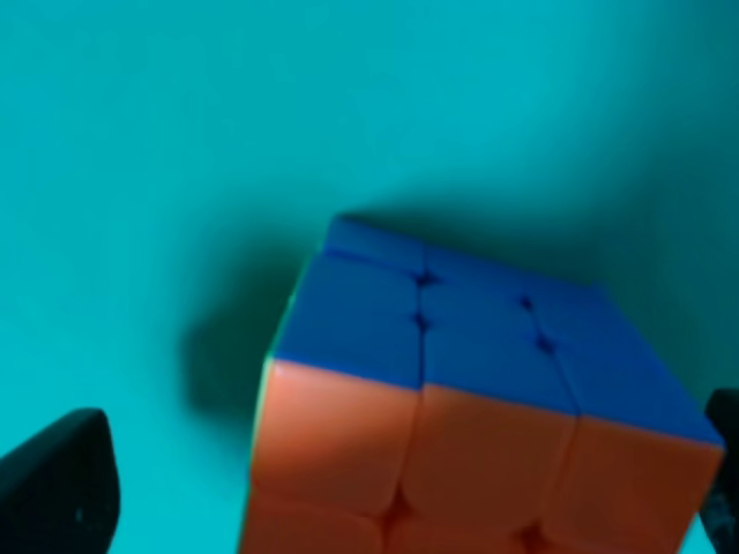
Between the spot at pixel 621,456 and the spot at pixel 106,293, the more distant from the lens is the spot at pixel 106,293.
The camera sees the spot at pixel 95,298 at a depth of 14.3 cm.
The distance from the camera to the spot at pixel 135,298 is 14.3 cm.
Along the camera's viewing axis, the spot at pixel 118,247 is 13.9 cm out.
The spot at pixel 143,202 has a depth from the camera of 13.6 cm.
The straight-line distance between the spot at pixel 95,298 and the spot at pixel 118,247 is 1.2 cm.
